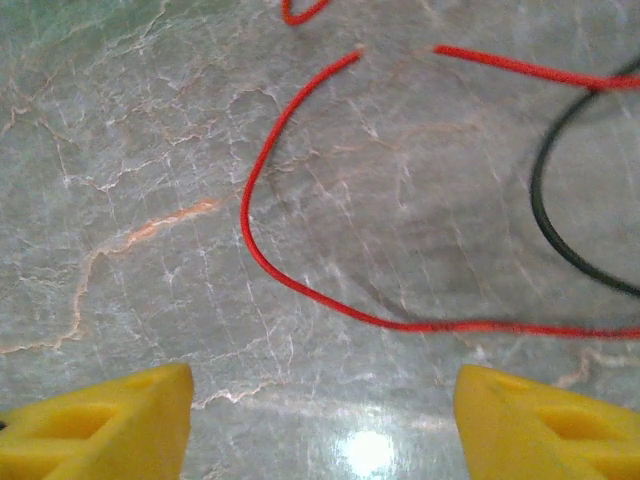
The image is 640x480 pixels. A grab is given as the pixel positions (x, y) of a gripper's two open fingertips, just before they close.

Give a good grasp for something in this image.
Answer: [[336, 334], [363, 273]]

